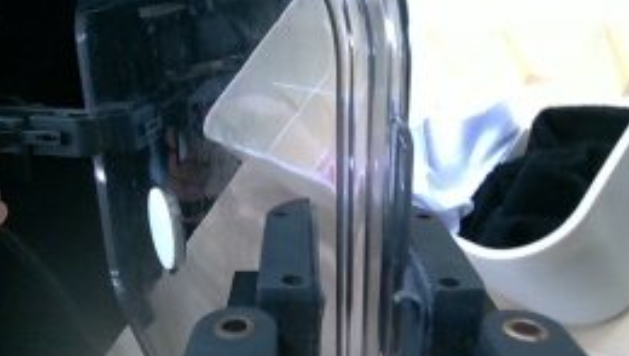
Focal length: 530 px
Input: The point at x=88, y=342 is how far from the camera?
Output: 121.8 cm
Input: Compare the point at x=301, y=211 with the point at x=30, y=56: which one is closer to the camera?
Output: The point at x=301, y=211
Input: Depth check: which is nearer the camera, the point at x=581, y=146 or the point at x=243, y=291?
Output: The point at x=243, y=291
Input: Tell me the distance from the camera to the point at x=1, y=265.
Output: 107.8 cm
Input: Judge whether the point at x=158, y=342 lies more than 65 cm away from the camera. Yes or no?
Output: No
